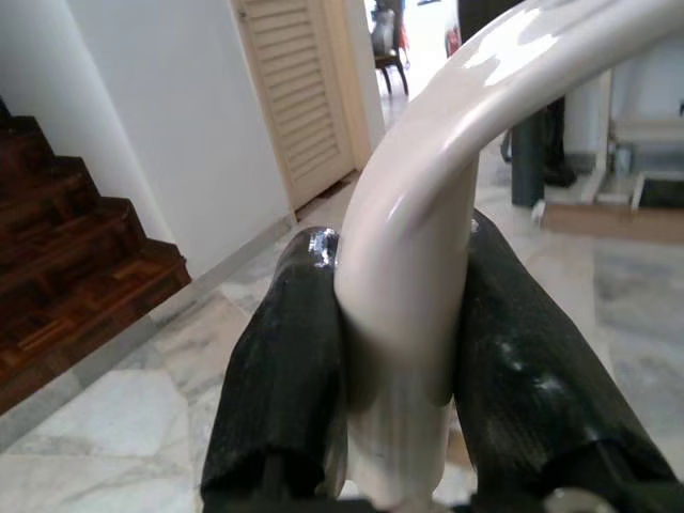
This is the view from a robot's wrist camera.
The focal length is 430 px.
(1) What depth does the camera see pixel (400, 412) at in centimeters? Number only.
Solution: 7.5
(2) From the camera, how far is pixel (370, 454) in centimeters? Number only.
Solution: 8.3
(3) Which is the far one, pixel (379, 439) or pixel (190, 393)?
Solution: pixel (190, 393)
(4) Tell me the distance from the viewpoint to pixel (402, 417). I need it in centimeters. Number only.
Solution: 7.5
(5) does pixel (385, 361) sit closer to the lens than pixel (358, 472) does
Yes or no?
Solution: Yes
(6) Taking depth into account, what's the distance between pixel (370, 454) and pixel (385, 361) in centimeters? Number only.
Solution: 2.7
(7) Measure the straight-line distance from pixel (358, 472) to pixel (379, 439). I need it in centimeters. Number only.
Solution: 1.3
(8) Can you measure pixel (190, 393) to pixel (402, 417) in centimeters? Number only.
Solution: 117.8
